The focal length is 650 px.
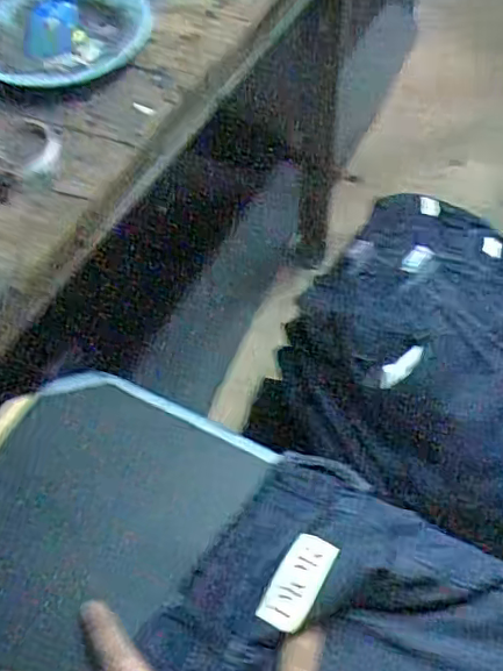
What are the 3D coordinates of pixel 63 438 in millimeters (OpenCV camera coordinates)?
(-127, 70, 442)

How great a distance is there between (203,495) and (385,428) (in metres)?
0.548

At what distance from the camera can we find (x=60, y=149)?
678mm

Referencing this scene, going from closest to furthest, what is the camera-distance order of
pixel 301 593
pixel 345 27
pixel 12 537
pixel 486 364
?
pixel 301 593
pixel 12 537
pixel 486 364
pixel 345 27

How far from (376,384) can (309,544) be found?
0.575 meters

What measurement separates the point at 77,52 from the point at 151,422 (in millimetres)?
504

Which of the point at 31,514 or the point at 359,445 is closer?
the point at 31,514

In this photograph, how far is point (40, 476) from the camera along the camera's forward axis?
428 mm

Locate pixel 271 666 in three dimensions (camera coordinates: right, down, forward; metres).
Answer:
(0.010, 0.176, 0.341)

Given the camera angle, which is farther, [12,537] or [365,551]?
[12,537]

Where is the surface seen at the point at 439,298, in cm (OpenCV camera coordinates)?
(26.3, -5.2, 90.6)

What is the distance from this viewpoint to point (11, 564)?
15.43 inches

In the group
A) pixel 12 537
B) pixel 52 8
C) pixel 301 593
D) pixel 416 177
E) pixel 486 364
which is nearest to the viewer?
pixel 301 593

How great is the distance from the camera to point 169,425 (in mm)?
445

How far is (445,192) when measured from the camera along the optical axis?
88.14 inches

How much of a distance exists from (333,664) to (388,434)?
22.97 inches

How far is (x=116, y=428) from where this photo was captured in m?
0.446

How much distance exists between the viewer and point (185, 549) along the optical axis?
0.395 meters

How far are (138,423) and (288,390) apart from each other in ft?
1.660

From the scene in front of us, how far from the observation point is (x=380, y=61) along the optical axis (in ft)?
5.396

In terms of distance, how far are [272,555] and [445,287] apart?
622 millimetres

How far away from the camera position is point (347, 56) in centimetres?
138.2

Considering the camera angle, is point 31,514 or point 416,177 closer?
point 31,514
